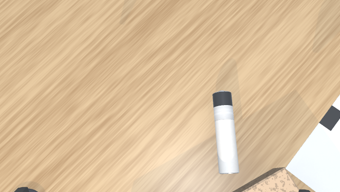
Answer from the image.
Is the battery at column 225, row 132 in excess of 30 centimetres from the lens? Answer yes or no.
no
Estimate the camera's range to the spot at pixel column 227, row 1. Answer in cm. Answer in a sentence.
The spot at pixel column 227, row 1 appears at a camera distance of 18.4 centimetres.
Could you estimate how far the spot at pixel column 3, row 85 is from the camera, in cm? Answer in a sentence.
The camera is separated from the spot at pixel column 3, row 85 by 17.7 centimetres.
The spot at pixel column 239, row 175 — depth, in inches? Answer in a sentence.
The distance from the camera to the spot at pixel column 239, row 175 is 6.1 inches.
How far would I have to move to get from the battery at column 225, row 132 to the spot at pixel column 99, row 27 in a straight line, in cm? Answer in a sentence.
distance from the battery at column 225, row 132 to the spot at pixel column 99, row 27 is roughly 10.4 centimetres
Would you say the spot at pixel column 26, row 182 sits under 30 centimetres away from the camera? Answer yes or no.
yes
